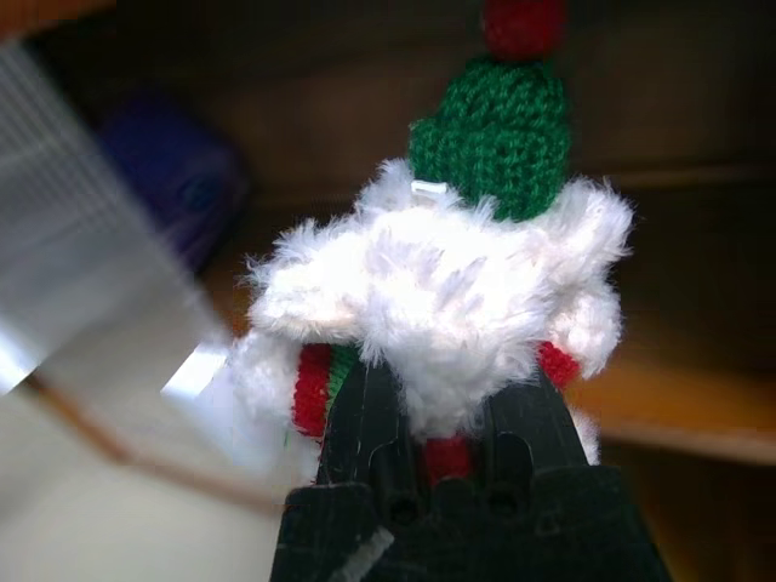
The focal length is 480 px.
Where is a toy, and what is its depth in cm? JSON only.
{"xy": [458, 278], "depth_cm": 7.5}
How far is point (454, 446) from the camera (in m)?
0.073
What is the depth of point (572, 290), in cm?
9.5
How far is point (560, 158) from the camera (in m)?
0.092
